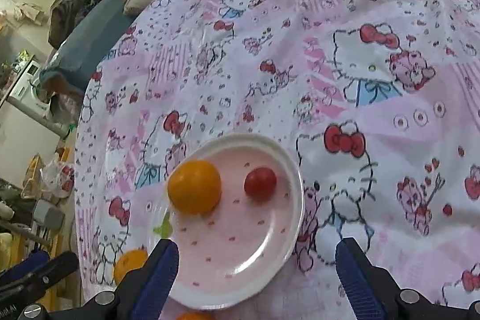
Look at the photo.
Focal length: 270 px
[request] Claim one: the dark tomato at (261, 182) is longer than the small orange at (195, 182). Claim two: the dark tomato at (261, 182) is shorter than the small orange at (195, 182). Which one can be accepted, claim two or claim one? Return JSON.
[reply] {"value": "claim two"}
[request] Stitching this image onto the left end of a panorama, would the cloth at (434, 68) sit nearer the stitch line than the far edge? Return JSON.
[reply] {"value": "yes"}
